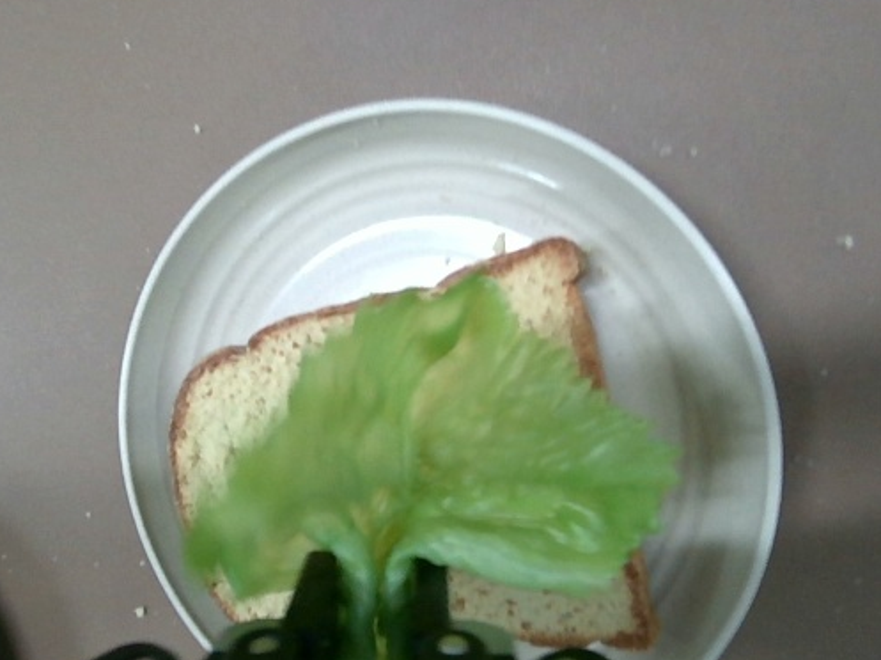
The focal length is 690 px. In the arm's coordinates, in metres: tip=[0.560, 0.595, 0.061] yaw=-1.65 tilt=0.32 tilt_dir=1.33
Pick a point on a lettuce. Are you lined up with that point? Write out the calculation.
Lettuce: at (438, 458)
Going straight down, the gripper lands at: (452, 513)
Error right in the image ≈ 0.018 m, ignoring height (the point only appears left of the landing spot because of the viewpoint)
Error up in the image ≈ 0.037 m
Image right, in the arm's axes = (cos(yaw), sin(yaw)) = (cos(-1.65), sin(-1.65)) = (-0.079, -0.997)
Image up, in the arm's axes = (-sin(yaw), cos(yaw)) = (0.997, -0.079)
Move = error right × image right + error up × image up = 0.018 × (-0.079, -0.997) + 0.037 × (0.997, -0.079) = (0.035, -0.021) m
New position = tip + move = (0.560, 0.595) + (0.035, -0.021) = (0.595, 0.574) m
Distance to move = √(0.035² + (-0.021)²) = 0.041 m
Lined up (within 0.02 m)? 0.041 ≥ 0.02, so no
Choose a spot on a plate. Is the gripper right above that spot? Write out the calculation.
Plate: at (688, 327)
Going straight down, the gripper lands at: (452, 513)
Error right in the image ≈ 0.071 m
Error up in the image ≈ 0.062 m
Image right, in the arm's axes = (cos(yaw), sin(yaw)) = (cos(-1.65), sin(-1.65)) = (-0.079, -0.997)
Image up, in the arm's axes = (-sin(yaw), cos(yaw)) = (0.997, -0.079)
Move = error right × image right + error up × image up = 0.071 × (-0.079, -0.997) + 0.062 × (0.997, -0.079) = (0.056, -0.076) m
New position = tip + move = (0.560, 0.595) + (0.056, -0.076) = (0.616, 0.519) m
Distance to move = √(0.056² + (-0.076)²) = 0.094 m
Lined up (within 0.02 m)? 0.094 ≥ 0.02, so no
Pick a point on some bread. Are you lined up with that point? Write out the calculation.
Bread: at (553, 298)
Going straight down, the gripper lands at: (452, 513)
Error right in the image ≈ 0.036 m
Error up in the image ≈ 0.070 m
Image right, in the arm's axes = (cos(yaw), sin(yaw)) = (cos(-1.65), sin(-1.65)) = (-0.079, -0.997)
Image up, in the arm's axes = (-sin(yaw), cos(yaw)) = (0.997, -0.079)
Move = error right × image right + error up × image up = 0.036 × (-0.079, -0.997) + 0.070 × (0.997, -0.079) = (0.067, -0.041) m
New position = tip + move = (0.560, 0.595) + (0.067, -0.041) = (0.627, 0.554) m
Distance to move = √(0.067² + (-0.041)²) = 0.079 m
Lined up (within 0.02 m)? 0.079 ≥ 0.02, so no
